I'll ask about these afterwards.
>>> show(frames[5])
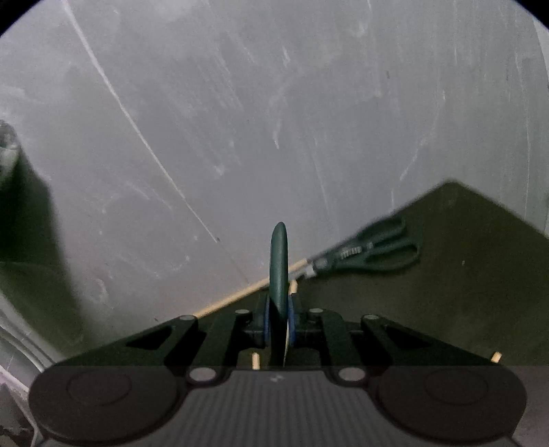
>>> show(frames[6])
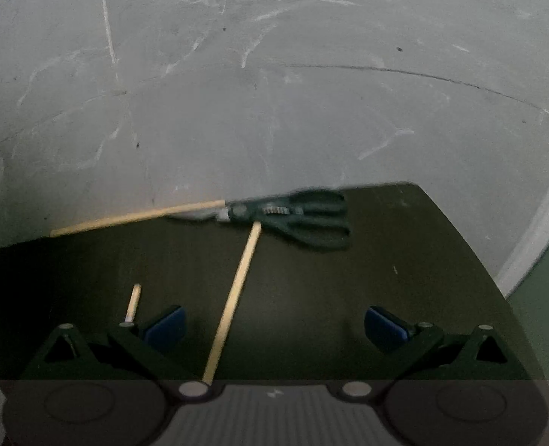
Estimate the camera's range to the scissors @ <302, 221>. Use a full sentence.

From where the picture was taken, the scissors @ <302, 221> is about 10.8 inches away.

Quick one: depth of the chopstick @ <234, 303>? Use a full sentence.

From where the picture was taken, the chopstick @ <234, 303> is about 8.3 inches away.

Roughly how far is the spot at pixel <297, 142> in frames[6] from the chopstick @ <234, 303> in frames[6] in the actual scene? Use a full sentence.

distance from the spot at pixel <297, 142> in frames[6] to the chopstick @ <234, 303> in frames[6] is roughly 6.9 inches

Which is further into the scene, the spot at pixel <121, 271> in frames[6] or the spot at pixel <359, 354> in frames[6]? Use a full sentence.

Out of the spot at pixel <121, 271> in frames[6] and the spot at pixel <359, 354> in frames[6], the one further from the camera is the spot at pixel <121, 271> in frames[6].

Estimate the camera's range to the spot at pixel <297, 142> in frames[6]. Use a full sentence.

In camera coordinates, the spot at pixel <297, 142> in frames[6] has a depth of 11.2 inches.

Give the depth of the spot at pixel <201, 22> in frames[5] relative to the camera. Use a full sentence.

Seen from the camera, the spot at pixel <201, 22> in frames[5] lies at a depth of 7.0 inches.

